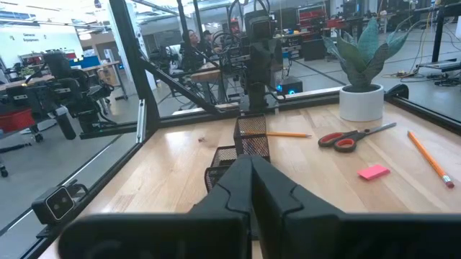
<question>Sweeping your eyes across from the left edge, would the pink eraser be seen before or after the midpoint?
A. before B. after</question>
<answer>B.</answer>
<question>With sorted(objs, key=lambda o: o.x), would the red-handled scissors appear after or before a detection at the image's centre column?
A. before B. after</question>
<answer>B.</answer>
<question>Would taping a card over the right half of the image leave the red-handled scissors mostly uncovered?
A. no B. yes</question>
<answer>A.</answer>
